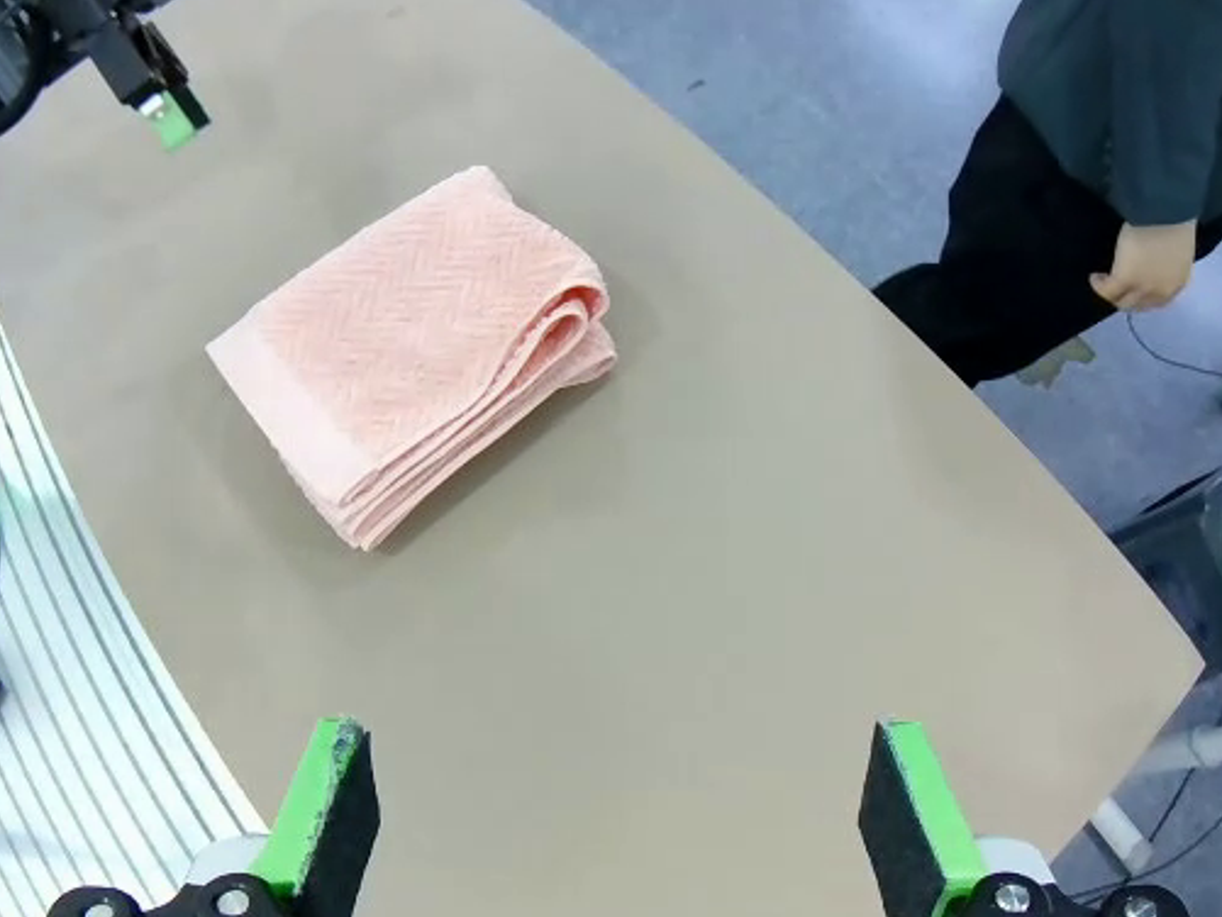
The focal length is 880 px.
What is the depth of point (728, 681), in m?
0.572
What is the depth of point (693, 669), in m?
0.575
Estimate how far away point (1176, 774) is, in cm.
135.3
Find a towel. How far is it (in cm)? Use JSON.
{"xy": [420, 354], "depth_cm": 59.5}
